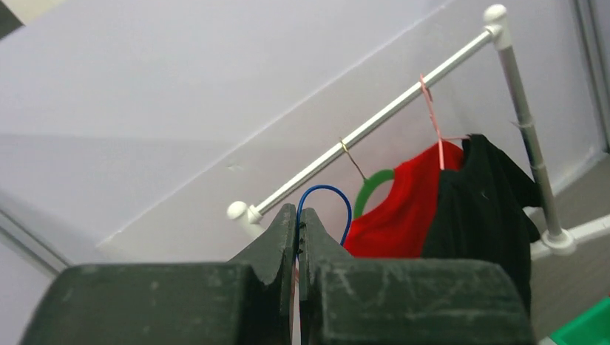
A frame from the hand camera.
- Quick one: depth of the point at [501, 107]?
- 75.8 centimetres
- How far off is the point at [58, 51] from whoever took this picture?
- 51.4 centimetres
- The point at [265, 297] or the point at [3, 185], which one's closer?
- the point at [265, 297]
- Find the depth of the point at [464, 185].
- 50.0 centimetres
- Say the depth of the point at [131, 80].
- 55.4 centimetres
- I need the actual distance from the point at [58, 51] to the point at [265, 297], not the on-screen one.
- 65.1 centimetres
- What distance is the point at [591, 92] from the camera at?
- 81.0 centimetres
